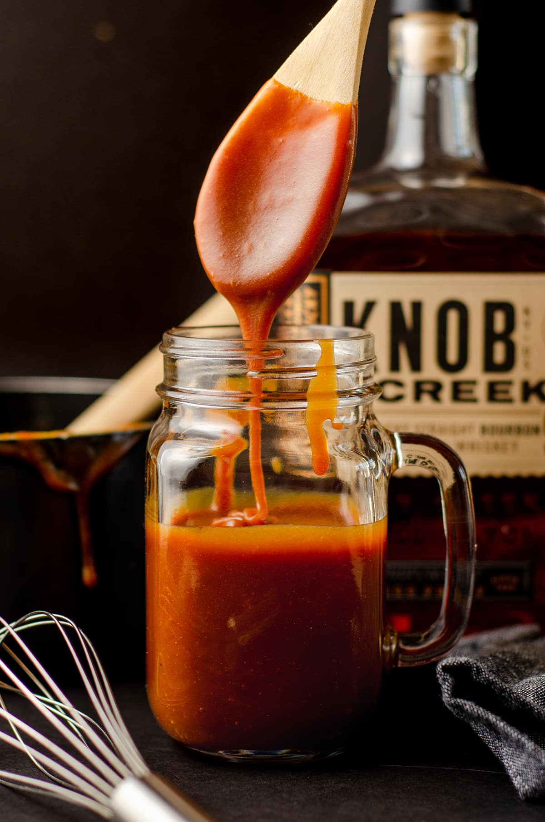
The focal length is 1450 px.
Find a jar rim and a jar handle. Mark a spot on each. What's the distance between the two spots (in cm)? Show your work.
Jar rim: at (276, 336), depth ≈ 49.2 cm
Jar handle: at (454, 546), depth ≈ 46.4 cm
Offset in the image plane ≈ 9.0 cm
Depth offset = 49.2 - 46.4 = 2.8 cm
Distance = √(offset in the image plane² + depth offset²) = √(9.0² + 2.8²) = 9.4 cm
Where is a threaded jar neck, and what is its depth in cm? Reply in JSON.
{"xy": [264, 366], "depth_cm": 43.7}
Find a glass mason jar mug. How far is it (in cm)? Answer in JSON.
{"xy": [307, 552], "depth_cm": 43.0}
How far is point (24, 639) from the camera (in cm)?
48.8
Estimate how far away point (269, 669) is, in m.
0.430
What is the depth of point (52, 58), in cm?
62.7
